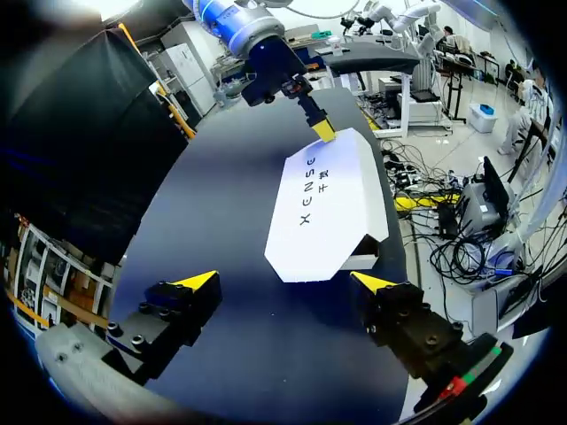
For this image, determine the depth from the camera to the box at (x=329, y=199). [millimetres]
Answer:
212mm
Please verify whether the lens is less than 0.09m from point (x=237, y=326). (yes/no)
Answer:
no
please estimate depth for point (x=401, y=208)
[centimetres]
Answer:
96.1cm
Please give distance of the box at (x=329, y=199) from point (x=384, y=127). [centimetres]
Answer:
170.2cm
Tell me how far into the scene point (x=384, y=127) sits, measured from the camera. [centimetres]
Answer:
146.1cm
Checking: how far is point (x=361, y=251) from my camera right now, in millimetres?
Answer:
216mm
